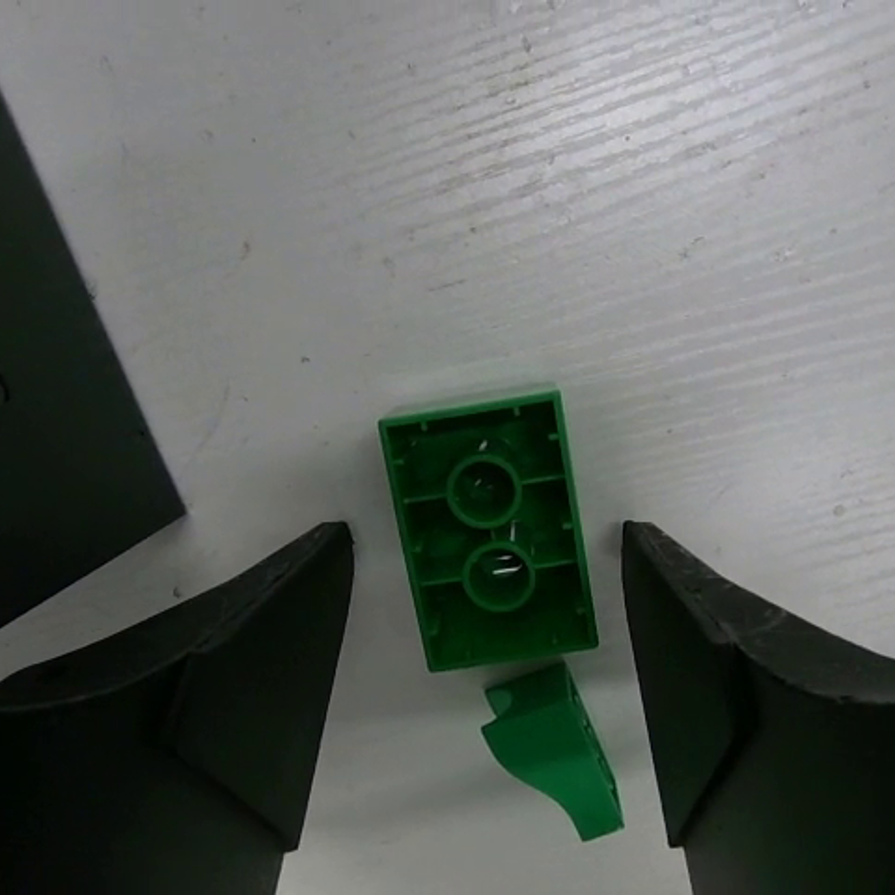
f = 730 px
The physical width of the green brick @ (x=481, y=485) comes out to 3.1 cm.
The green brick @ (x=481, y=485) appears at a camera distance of 13.2 cm.
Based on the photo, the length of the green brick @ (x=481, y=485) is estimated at 4.7 cm.
